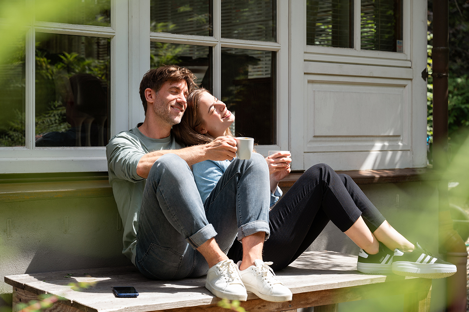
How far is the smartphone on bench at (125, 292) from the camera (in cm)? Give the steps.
Edge pixels: (113, 292), (137, 291)
True size ≈ 10.1 cm
Size in the image = √((137 − 113)² + (292 − 291)²) = 24 px
Focal length ≈ 1080 px
Distance = focal length × true size ÷ size in the image = 1080 × 10.1 ÷ 24 = 454.5 cm
